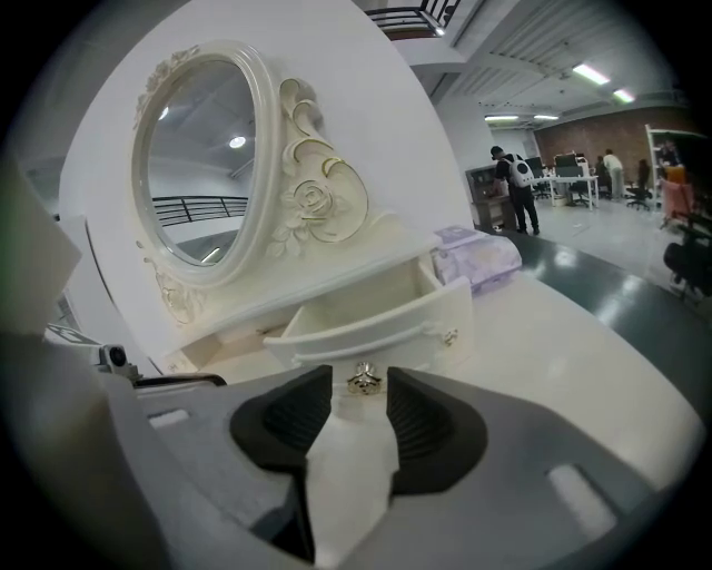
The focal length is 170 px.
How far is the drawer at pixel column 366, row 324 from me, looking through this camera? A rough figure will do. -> Around 4 inches.
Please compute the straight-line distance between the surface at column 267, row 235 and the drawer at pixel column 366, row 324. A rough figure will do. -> About 11 inches, straight-line.
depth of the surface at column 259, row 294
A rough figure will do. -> The camera is 13 inches from the surface at column 259, row 294.
